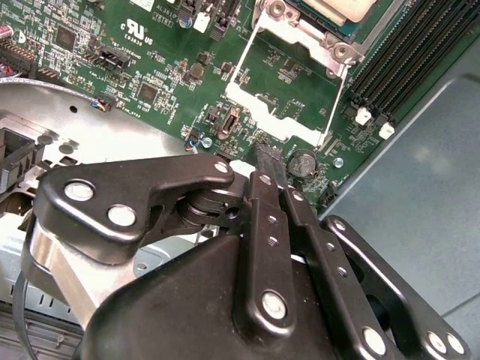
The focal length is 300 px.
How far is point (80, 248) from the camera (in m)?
0.07
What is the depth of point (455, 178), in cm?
15.4
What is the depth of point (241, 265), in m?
0.07
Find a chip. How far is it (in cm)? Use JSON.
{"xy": [65, 39], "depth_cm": 18.6}
